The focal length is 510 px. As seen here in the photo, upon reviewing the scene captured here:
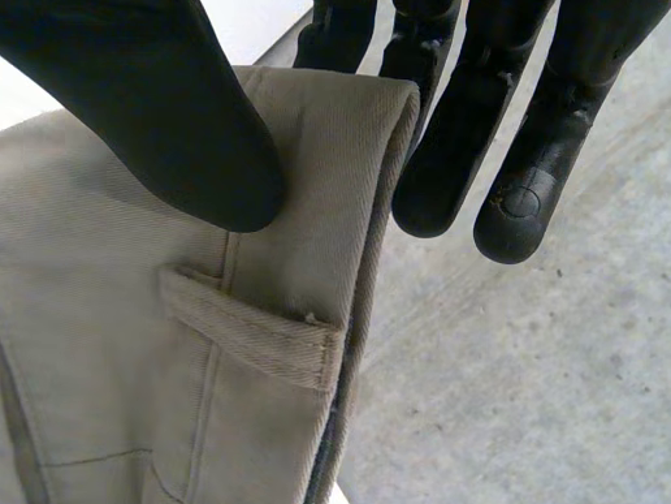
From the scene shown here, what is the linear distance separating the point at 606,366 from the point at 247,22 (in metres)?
0.81

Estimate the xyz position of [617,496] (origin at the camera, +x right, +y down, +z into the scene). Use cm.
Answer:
(33.5, 29.1, 59.4)

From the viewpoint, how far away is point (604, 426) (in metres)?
0.62

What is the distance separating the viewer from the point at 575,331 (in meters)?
0.65

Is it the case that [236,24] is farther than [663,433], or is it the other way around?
[236,24]

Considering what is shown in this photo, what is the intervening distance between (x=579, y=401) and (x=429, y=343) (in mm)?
205

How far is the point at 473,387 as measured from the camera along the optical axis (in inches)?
27.09

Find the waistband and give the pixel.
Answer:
(319,189)

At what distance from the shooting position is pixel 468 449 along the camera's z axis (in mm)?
673

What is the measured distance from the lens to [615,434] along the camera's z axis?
1.997ft

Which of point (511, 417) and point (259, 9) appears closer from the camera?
point (511, 417)

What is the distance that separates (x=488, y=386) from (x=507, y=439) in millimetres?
70

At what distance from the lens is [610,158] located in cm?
68.1

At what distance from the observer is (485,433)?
66.9cm

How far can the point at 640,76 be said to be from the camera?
0.69 meters

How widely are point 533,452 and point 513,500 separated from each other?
66mm

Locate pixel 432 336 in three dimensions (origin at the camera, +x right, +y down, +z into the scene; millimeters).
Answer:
(138, 120, 726)
